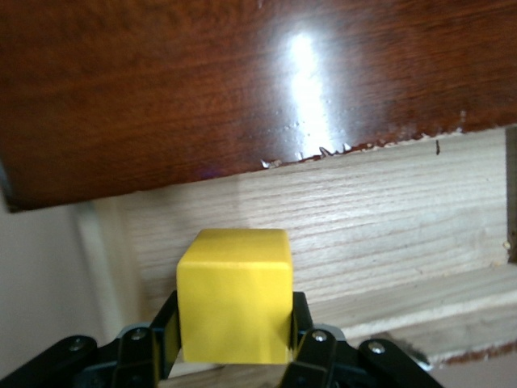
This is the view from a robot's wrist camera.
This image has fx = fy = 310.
Q: Depth estimate for the yellow block @ x=234, y=271, please. (in mm) No need to be exact.
A: 127 millimeters.
Q: Is the yellow block @ x=234, y=271 small enough across to fit a 100 millimeters opening? Reply YES or NO.
A: YES.
